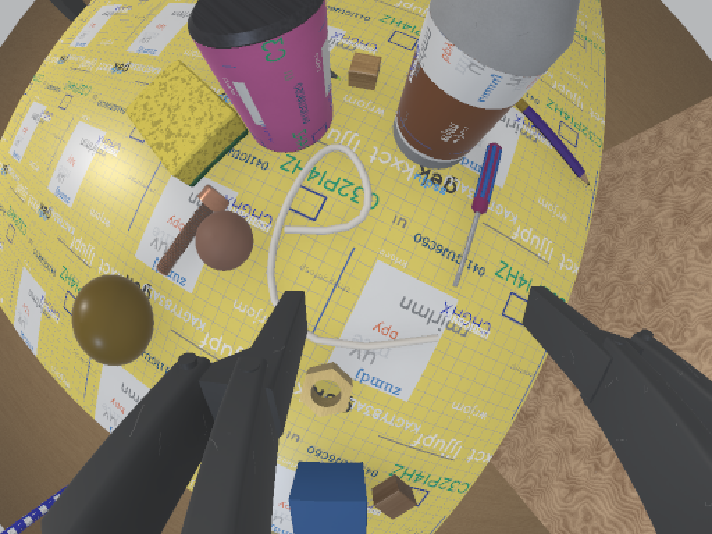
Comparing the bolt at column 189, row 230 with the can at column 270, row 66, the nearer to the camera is the can.
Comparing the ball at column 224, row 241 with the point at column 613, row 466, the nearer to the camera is the ball at column 224, row 241.
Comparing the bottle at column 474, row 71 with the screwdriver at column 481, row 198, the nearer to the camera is the bottle.
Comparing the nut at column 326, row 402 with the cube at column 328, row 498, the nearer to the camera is the cube.
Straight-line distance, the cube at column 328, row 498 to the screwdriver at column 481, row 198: 0.231 m.
